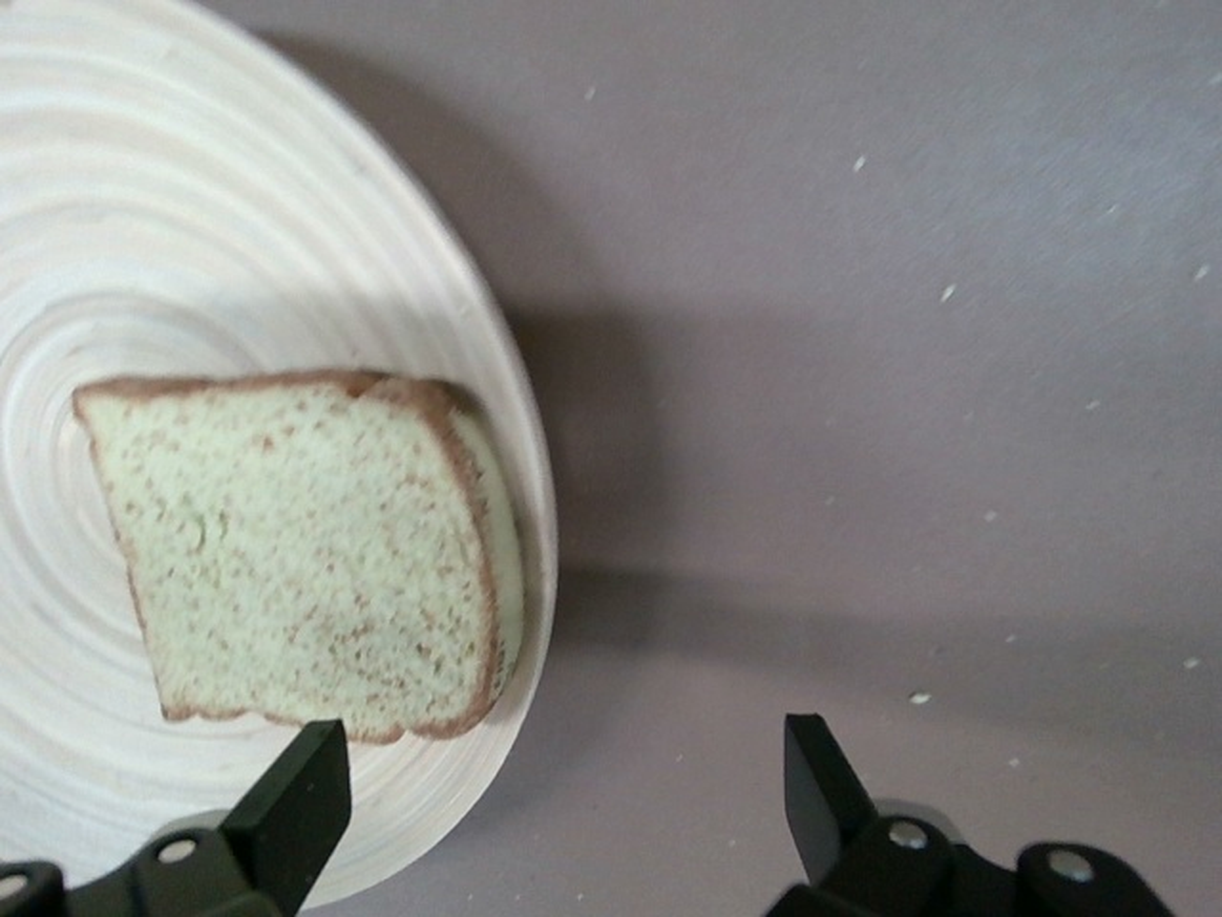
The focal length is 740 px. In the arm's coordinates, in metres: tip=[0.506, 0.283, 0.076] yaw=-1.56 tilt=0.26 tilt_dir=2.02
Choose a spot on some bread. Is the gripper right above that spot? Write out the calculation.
Bread: pixel (306, 547)
Spot straight below the gripper: (636, 593)
Gap right in the picture ≈ -0.089 m
Gap up in the picture ≈ 0.024 m
Picture right, in the arm's axes = (cos(yaw), sin(yaw)) = (cos(-1.56), sin(-1.56)) = (0.011, -1.000)
Picture up, in the arm's axes = (-sin(yaw), cos(yaw)) = (1.000, 0.011)
Move = gap right * picture right + gap up * picture up = -0.089 * (0.011, -1.000) + 0.024 * (1.000, 0.011) = (0.023, 0.089) m
Target = tip + move = (0.506, 0.283) + (0.023, 0.089) = (0.529, 0.372) m
Distance to move = sqrt(0.023^2 + 0.089^2) = 0.092 m
Lined up (within 0.02 m)? 0.092 >= 0.02, so no
